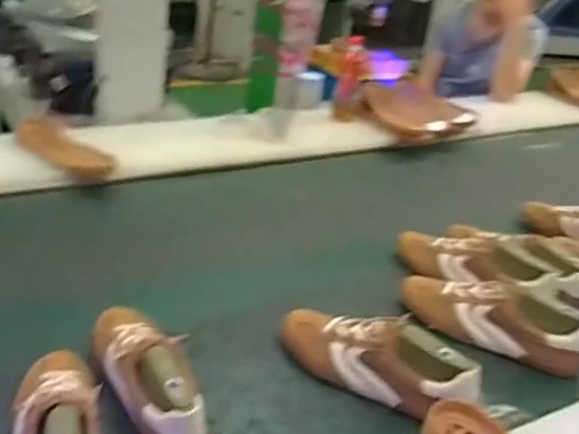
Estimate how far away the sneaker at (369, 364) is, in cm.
82.6
